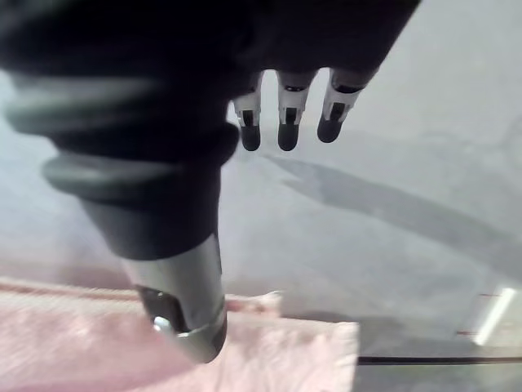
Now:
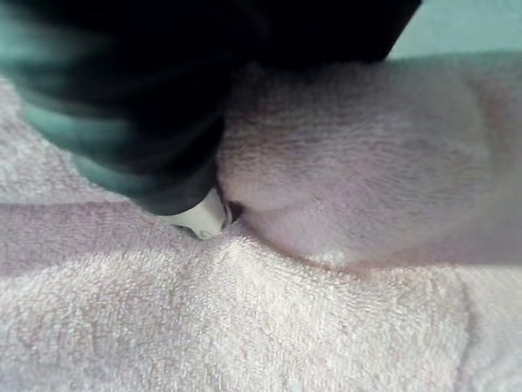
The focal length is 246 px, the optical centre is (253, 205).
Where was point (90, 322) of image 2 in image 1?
out of view
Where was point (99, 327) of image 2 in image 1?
out of view
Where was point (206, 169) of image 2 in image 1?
moved
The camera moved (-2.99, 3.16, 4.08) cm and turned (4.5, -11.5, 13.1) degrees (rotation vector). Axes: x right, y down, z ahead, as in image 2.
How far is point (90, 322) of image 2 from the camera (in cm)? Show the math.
Same point in image 1: out of view, so can't triangulate
Depth by eye ≈ 7.6 cm
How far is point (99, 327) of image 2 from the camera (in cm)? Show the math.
Same point in image 1: out of view, so can't triangulate
Depth by eye ≈ 7.7 cm
